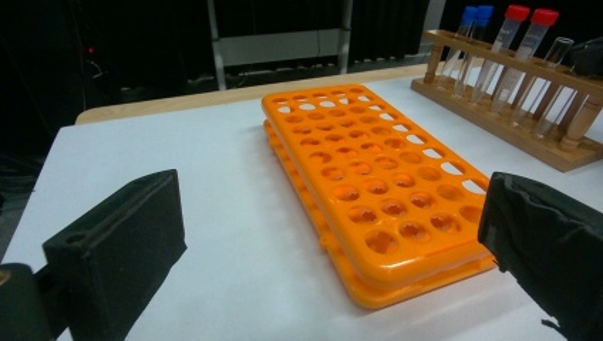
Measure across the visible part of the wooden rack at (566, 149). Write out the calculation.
Physical span ≈ 21.1 cm
Edge pixels: (429, 69), (587, 128)
Span in pixels = √((587 - 429)² + (128 - 69)²) = 169 px
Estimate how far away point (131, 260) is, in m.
0.066
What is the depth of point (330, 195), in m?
0.206
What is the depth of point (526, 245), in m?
0.072
